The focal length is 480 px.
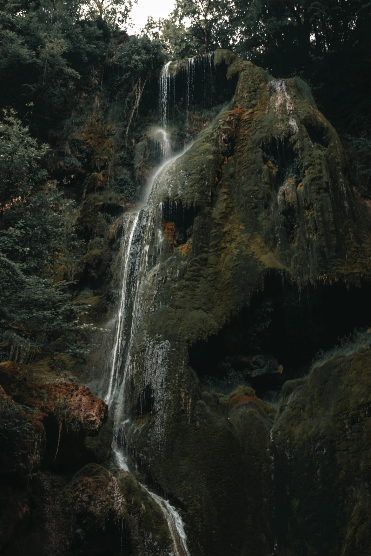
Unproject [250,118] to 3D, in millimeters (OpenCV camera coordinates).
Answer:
(1791, -4404, 13356)

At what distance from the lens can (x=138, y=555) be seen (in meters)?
7.02

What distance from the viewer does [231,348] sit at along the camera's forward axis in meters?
10.4

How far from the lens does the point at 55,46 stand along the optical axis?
61.6 feet

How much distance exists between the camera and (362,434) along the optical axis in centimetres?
813

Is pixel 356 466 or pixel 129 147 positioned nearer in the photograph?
pixel 356 466

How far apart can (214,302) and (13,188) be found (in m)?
5.44

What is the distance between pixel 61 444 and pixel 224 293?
471 cm

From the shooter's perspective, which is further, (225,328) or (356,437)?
(225,328)

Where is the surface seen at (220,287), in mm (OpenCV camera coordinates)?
(774, 205, 10752)

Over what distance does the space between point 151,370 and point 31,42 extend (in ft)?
51.5

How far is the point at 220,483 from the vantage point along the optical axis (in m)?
8.60

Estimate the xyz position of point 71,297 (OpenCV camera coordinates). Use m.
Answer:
(-3.43, 0.58, 14.63)

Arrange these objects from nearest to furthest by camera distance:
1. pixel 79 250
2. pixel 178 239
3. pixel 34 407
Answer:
pixel 34 407 → pixel 178 239 → pixel 79 250

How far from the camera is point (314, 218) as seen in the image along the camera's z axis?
10.8 meters

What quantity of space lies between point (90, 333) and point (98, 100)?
39.9ft

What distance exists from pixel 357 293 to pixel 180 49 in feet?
57.1

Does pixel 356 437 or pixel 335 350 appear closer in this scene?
pixel 356 437

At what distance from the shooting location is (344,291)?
10.0 meters

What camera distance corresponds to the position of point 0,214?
35.4 feet

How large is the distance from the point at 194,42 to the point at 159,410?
19125 millimetres

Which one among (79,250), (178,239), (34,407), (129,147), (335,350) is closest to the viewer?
(34,407)

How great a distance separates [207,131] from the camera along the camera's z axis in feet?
44.3
